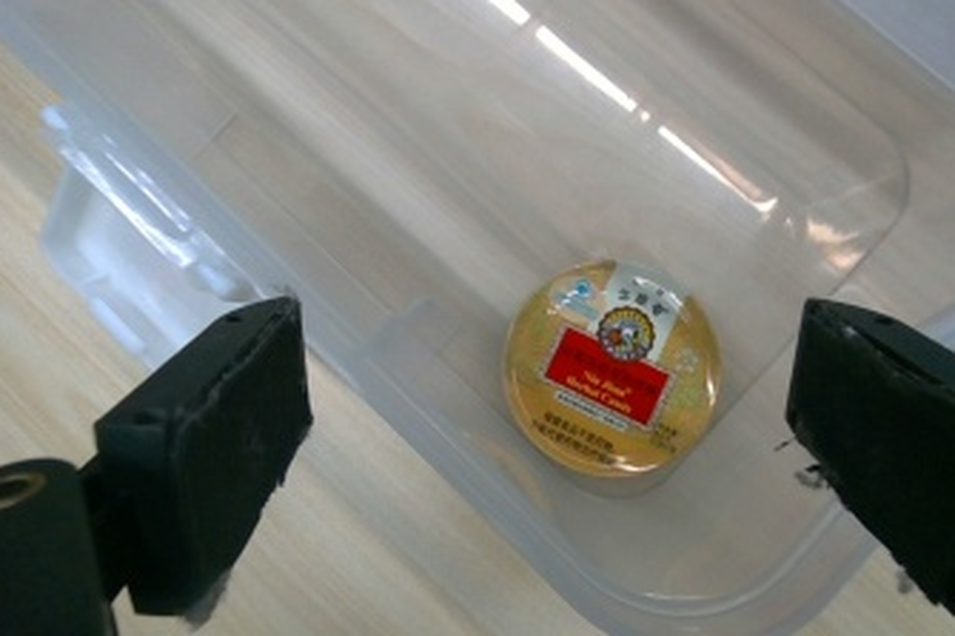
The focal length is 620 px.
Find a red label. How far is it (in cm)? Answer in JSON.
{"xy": [614, 369], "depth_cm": 19.5}
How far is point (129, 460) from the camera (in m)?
0.063
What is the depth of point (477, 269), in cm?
23.0
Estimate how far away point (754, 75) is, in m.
0.233
